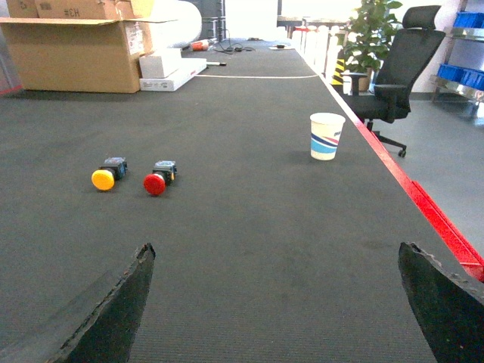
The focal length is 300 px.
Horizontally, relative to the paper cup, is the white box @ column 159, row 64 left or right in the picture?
left
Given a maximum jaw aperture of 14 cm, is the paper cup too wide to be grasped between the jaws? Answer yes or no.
no
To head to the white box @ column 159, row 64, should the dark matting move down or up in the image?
up
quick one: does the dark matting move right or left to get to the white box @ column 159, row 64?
left
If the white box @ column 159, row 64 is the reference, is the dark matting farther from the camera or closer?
closer
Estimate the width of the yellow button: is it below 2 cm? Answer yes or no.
no
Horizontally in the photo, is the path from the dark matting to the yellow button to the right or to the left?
left
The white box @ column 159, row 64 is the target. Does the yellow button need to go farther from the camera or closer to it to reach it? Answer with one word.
farther
